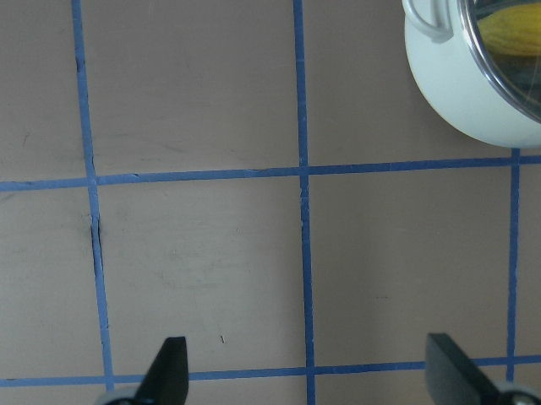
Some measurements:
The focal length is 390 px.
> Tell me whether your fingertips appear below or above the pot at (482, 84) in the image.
Below
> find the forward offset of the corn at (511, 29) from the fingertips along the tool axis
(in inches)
Roughly 7.9in
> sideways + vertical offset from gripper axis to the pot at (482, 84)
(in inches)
Right by 6.1in and up by 5.4in
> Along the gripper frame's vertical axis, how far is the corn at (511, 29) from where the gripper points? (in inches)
Up by 7.5in
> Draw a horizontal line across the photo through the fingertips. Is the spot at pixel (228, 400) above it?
No
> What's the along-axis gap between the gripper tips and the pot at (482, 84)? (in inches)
Roughly 6.6in
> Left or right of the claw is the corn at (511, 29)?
Right
